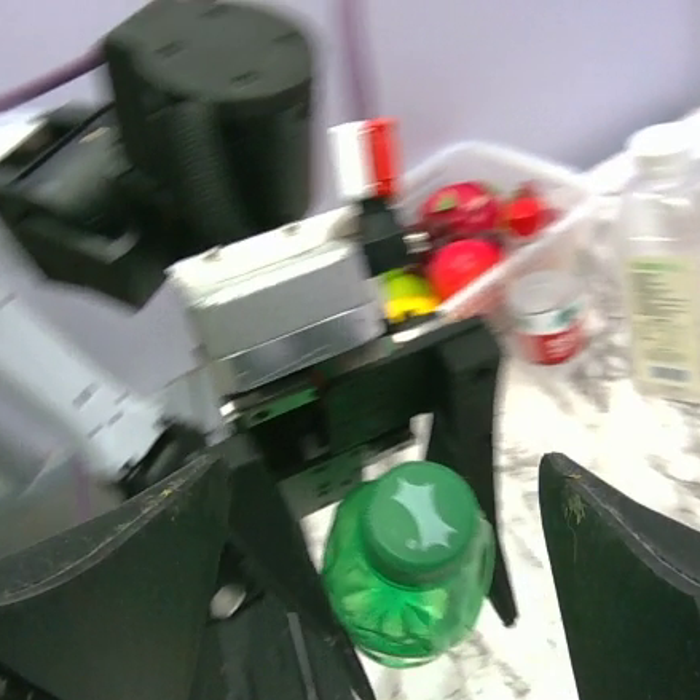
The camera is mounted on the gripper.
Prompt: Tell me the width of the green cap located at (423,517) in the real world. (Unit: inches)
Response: 1.0

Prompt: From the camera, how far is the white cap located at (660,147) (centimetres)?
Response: 40.4

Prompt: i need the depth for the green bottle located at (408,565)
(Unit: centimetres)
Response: 15.2

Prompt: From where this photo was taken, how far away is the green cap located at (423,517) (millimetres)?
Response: 155

